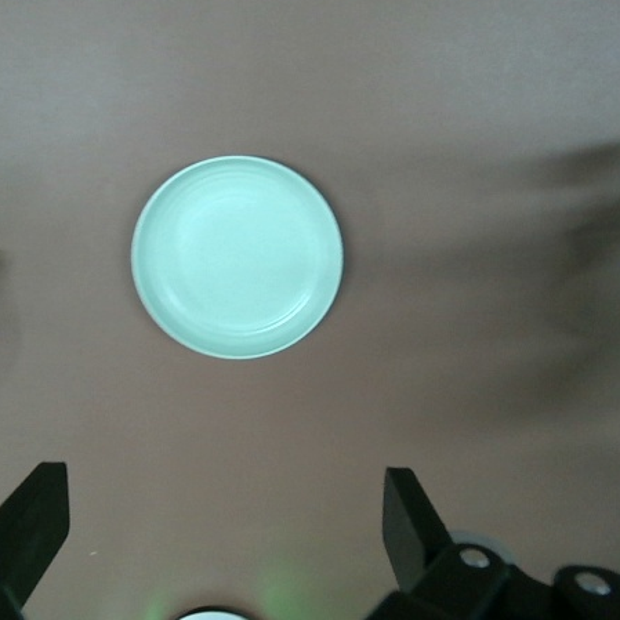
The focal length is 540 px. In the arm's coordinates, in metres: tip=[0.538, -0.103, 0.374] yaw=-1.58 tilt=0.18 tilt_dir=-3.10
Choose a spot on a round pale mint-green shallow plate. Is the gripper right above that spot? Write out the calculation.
Round pale mint-green shallow plate: at (236, 247)
Spot straight below the gripper: (246, 254)
Offset right in the image ≈ -0.009 m
Offset up in the image ≈ 0.007 m
Image right, in the arm's axes = (cos(yaw), sin(yaw)) = (cos(-1.58), sin(-1.58)) = (-0.009, -1.000)
Image up, in the arm's axes = (-sin(yaw), cos(yaw)) = (1.000, -0.009)
Move = offset right × image right + offset up × image up = -0.009 × (-0.009, -1.000) + 0.007 × (1.000, -0.009) = (0.007, 0.009) m
Goal = tip + move = (0.538, -0.103) + (0.007, 0.009) = (0.545, -0.094) m
Distance to move = √(0.007² + 0.009²) = 0.011 m
Lined up (within 0.02 m)? 0.011 < 0.02, so yes
